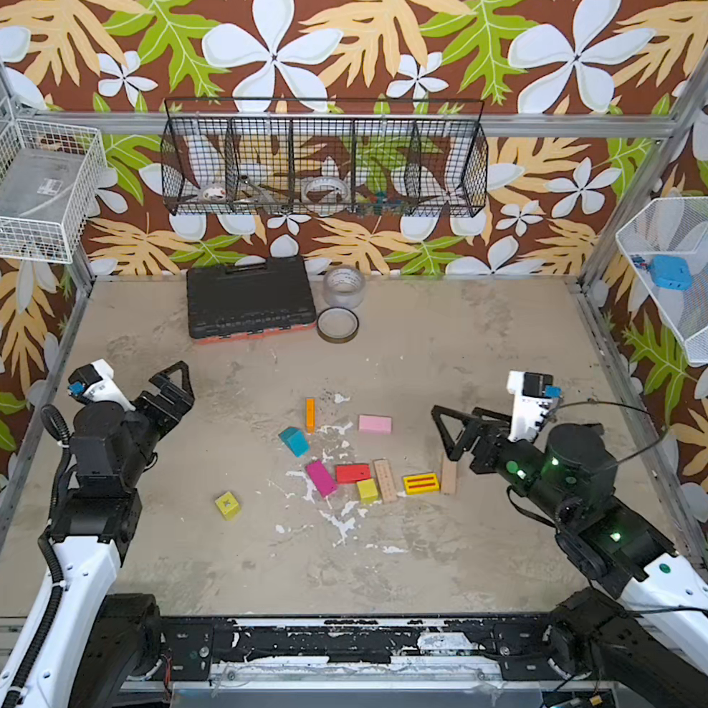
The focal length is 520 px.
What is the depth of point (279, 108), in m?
0.946
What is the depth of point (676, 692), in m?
0.552
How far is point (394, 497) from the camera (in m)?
0.894
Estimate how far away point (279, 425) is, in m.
0.993
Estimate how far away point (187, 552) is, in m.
0.846
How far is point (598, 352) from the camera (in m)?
1.117
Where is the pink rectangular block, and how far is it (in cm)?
(369, 424), 97.5 cm
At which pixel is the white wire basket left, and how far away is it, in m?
(26, 188), 0.872 m
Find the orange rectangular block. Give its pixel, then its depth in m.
(310, 405), 0.988 m
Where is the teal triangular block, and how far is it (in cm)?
(298, 441), 95.1 cm
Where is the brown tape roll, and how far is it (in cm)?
(339, 324), 114.5 cm
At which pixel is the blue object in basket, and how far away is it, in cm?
(672, 271), 87.1 cm
